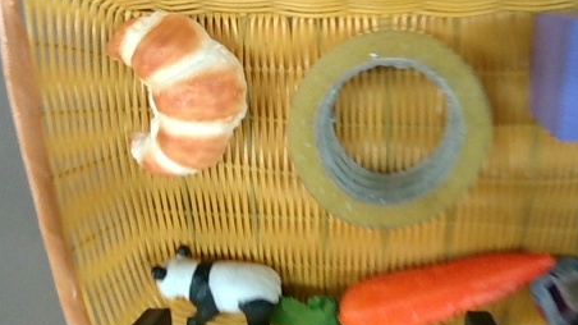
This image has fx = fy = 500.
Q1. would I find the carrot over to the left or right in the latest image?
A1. right

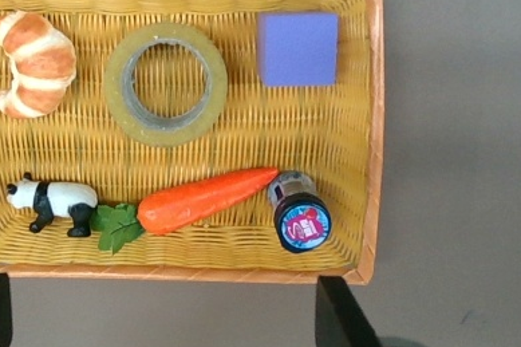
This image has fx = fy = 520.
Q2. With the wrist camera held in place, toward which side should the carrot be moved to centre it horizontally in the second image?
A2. right

